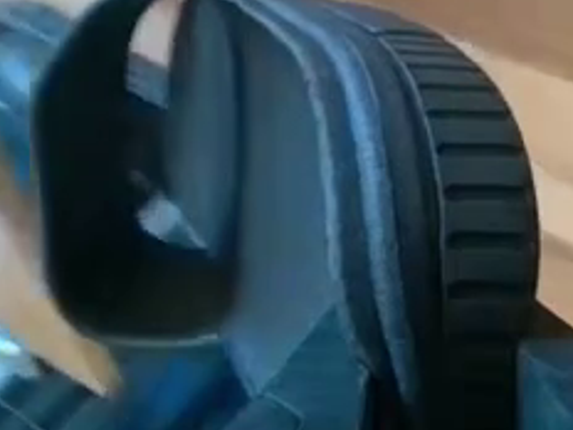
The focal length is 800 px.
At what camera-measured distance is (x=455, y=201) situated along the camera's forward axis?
0.093 meters

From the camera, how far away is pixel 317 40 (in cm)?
11.2

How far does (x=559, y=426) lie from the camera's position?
0.227 ft

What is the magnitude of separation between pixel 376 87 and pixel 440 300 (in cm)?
2.8

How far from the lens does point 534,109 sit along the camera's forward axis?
1.028ft

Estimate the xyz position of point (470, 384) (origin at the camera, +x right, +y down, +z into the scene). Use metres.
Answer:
(0.021, 0.019, 0.089)

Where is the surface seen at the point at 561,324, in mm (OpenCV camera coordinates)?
(32, 13, 91)

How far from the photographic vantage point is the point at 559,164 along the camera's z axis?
1.064ft

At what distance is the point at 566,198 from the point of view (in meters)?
0.335

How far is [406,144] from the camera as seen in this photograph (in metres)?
0.096

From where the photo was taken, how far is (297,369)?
0.264 feet

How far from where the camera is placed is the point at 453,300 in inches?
3.52

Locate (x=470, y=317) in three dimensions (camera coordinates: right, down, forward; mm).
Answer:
(21, 11, 89)
